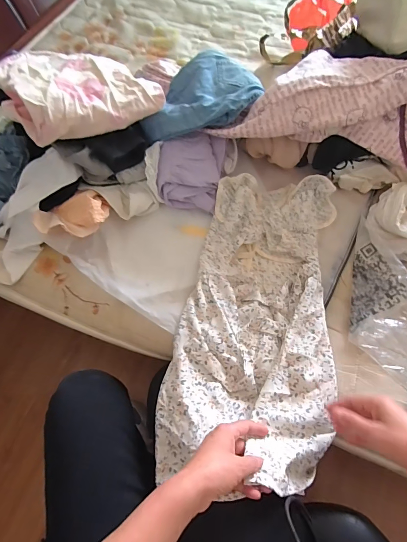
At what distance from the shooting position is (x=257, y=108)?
0.606 metres

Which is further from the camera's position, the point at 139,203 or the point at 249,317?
the point at 139,203

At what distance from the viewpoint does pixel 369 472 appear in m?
0.835

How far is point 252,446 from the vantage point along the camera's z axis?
0.446 m

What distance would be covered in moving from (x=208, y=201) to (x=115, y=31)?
771 millimetres

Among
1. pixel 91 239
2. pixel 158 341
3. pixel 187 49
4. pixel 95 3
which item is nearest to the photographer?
pixel 158 341

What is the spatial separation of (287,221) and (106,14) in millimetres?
998

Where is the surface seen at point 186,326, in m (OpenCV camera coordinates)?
(-0.028, 0.094, 0.547)

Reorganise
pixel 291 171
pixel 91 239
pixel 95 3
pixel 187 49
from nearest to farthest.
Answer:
pixel 91 239
pixel 291 171
pixel 187 49
pixel 95 3

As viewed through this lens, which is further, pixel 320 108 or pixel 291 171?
pixel 291 171

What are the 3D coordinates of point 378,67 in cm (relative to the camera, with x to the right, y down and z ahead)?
(33.5, -39.0, 61.8)

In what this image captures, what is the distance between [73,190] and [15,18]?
2.303 ft

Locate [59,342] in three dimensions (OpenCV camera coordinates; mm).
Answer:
(-461, 228, 1038)

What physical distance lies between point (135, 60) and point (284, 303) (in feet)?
2.785

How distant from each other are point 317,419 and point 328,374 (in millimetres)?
71

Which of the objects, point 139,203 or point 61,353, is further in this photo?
point 61,353

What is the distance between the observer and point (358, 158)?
2.179 feet

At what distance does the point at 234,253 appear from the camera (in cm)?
63.2

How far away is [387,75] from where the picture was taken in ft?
1.973

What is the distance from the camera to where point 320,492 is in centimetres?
83.4

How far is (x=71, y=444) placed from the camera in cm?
49.2

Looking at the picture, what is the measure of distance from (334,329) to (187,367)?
26.8cm

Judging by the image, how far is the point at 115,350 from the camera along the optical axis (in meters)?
1.027
